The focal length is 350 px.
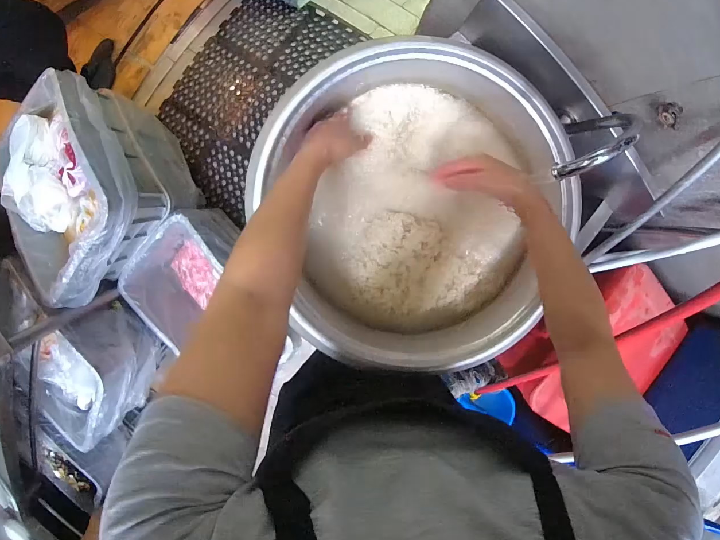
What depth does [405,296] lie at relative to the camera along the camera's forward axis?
51.0 cm

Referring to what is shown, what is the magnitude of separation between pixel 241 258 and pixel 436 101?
390 millimetres

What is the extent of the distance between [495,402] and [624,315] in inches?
20.38

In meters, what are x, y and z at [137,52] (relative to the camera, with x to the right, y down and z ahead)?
(-0.957, -0.854, 1.023)

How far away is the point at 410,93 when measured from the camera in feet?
1.591

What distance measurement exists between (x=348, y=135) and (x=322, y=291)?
0.774ft

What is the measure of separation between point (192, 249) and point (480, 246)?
0.903 metres

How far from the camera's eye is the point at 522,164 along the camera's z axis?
1.661ft

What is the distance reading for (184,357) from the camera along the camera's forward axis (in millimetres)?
220

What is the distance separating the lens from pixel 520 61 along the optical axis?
476mm

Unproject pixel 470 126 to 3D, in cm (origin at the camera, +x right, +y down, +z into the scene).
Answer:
(17.2, -22.9, 50.9)

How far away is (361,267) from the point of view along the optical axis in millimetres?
510

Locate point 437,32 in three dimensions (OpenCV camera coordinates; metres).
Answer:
(0.144, -0.484, 0.585)

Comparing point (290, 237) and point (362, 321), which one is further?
point (362, 321)

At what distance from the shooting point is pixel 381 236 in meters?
0.493

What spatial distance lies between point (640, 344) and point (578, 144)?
62.7cm

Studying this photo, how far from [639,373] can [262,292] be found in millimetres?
1005

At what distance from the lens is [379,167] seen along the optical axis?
1.598 feet

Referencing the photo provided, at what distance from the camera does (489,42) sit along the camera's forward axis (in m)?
0.500
